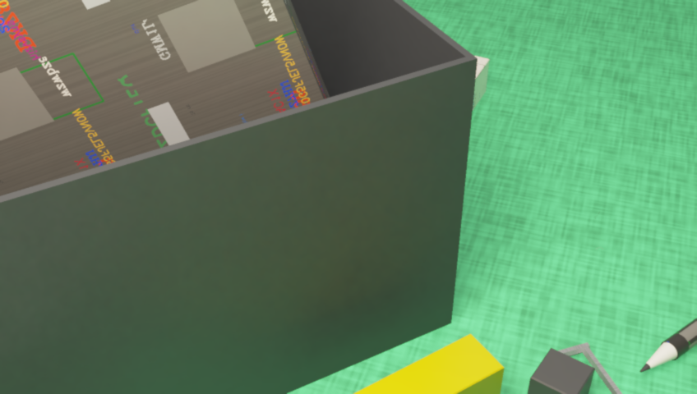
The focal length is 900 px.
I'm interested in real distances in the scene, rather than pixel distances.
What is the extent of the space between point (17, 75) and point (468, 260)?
0.373 metres

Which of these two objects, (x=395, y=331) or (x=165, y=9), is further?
(x=395, y=331)

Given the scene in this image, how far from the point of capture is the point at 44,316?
46.7 cm

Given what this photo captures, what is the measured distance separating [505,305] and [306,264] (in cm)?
19.2

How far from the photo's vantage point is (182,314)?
516mm

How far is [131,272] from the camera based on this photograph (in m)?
0.479

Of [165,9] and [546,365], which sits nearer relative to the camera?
[165,9]

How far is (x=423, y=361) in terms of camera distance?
566mm

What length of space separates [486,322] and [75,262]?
0.315 metres

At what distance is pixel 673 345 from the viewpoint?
0.618 metres

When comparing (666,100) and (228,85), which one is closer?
(228,85)

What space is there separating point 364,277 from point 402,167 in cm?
8.3

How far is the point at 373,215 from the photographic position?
548 millimetres

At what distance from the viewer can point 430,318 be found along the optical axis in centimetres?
63.8

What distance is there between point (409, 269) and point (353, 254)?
2.10 inches

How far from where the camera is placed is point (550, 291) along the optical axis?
2.227 ft

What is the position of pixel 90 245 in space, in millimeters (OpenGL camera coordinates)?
(-130, -24, -456)

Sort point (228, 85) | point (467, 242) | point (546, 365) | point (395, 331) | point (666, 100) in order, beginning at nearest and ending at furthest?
point (228, 85), point (546, 365), point (395, 331), point (467, 242), point (666, 100)

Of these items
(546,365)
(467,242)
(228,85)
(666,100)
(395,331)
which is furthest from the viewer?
(666,100)

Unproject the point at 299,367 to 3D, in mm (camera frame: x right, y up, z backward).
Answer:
(-32, -112, -596)

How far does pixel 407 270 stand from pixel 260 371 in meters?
0.115

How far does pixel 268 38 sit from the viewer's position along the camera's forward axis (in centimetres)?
48.1

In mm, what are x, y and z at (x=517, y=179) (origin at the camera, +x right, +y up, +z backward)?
(147, 15, -785)
